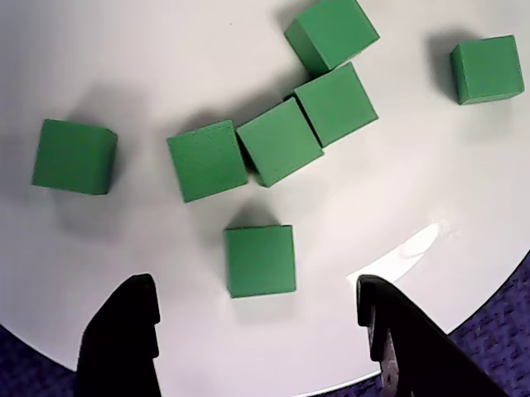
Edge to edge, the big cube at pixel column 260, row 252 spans 0.023 metres.
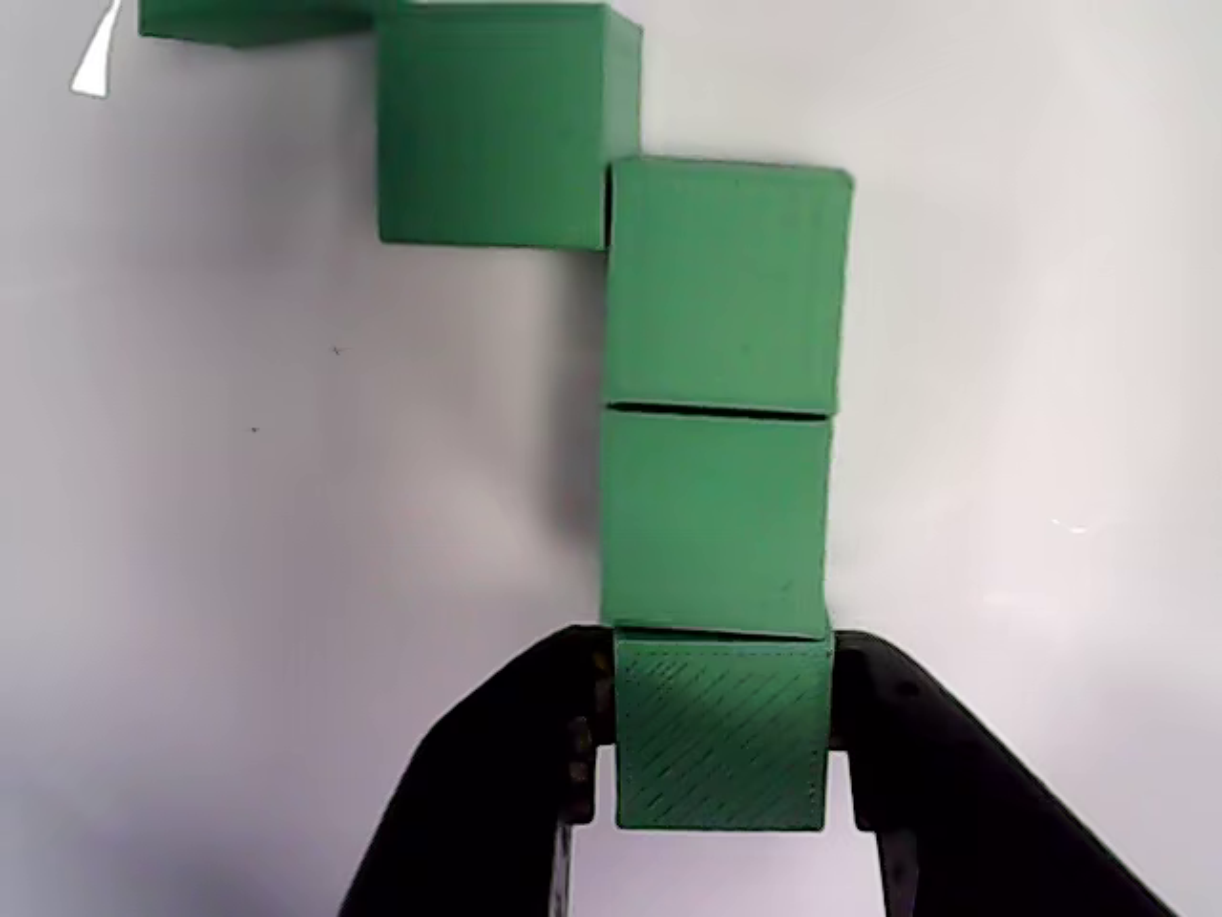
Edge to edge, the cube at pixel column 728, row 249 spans 0.021 metres.
